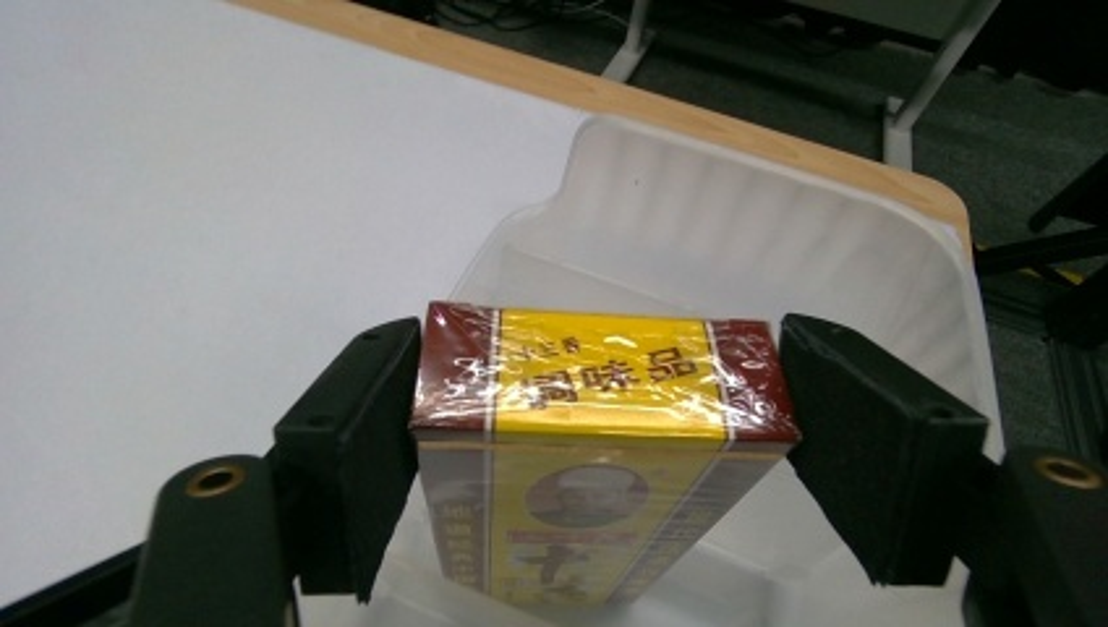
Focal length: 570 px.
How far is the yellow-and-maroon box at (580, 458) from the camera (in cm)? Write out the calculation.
Actual size ≈ 5.2 cm
Endpoints: (420, 449), (767, 469)
Apparent size = √((767 − 420)² + (469 − 449)²) = 348 px
Distance = focal length × actual size / apparent size = 570 × 5.2 / 348 = 8.5 cm
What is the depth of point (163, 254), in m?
0.251
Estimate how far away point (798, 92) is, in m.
1.650
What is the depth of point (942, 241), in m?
0.172
